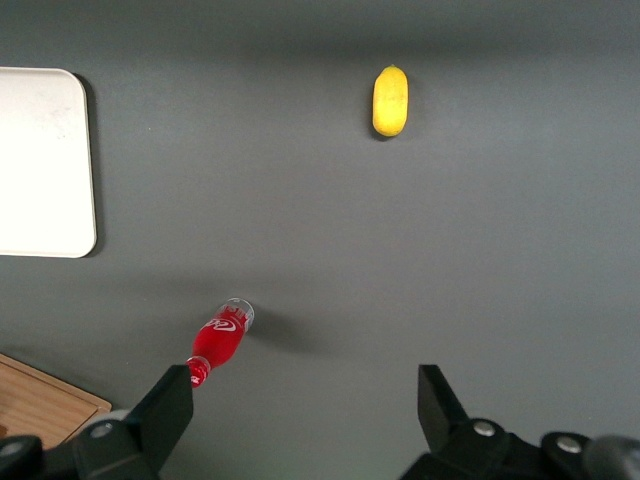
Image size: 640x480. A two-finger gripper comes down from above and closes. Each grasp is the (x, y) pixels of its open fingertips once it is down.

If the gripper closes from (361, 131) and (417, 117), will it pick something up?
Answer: Yes

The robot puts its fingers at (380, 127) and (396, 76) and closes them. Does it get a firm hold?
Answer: No

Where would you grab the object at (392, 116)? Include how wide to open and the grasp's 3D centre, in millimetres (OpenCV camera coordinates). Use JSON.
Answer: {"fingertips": [[365, 102], [411, 102]], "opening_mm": 62, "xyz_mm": [87, -188, 524]}

